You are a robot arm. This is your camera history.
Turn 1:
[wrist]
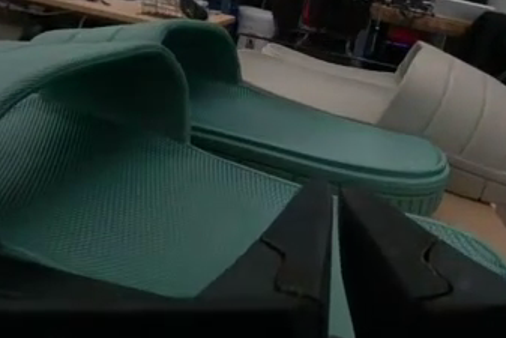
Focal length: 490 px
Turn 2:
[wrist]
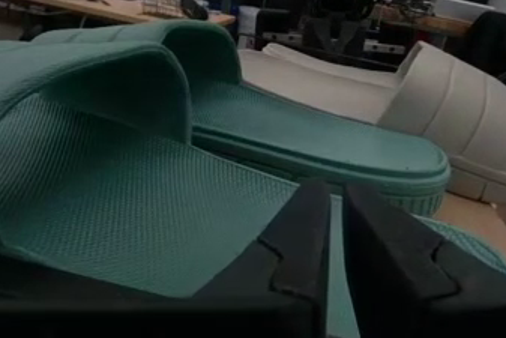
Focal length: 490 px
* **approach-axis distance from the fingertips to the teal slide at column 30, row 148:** 5.8 cm.
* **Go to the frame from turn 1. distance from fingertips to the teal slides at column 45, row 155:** 10.6 cm.
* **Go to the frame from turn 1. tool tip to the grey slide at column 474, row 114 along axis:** 17.3 cm.
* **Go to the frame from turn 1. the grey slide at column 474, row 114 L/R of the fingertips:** Right.
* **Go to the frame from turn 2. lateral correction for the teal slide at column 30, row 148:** 10.0 cm left.
